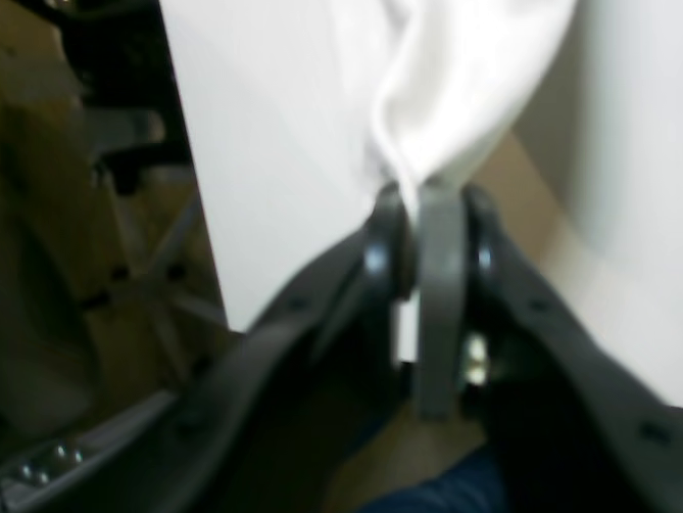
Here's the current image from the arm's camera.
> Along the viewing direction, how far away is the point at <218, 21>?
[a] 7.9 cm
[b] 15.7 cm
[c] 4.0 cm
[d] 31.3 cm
[d]
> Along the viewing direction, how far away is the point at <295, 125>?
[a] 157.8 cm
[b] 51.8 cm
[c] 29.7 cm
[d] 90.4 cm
[c]
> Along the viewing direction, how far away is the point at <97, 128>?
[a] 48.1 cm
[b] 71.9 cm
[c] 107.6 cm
[c]
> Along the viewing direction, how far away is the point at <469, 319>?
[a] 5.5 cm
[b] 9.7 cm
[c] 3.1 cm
[b]
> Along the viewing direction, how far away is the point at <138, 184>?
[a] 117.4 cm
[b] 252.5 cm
[a]
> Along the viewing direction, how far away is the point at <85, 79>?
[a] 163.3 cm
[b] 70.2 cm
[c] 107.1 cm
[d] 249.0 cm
[c]
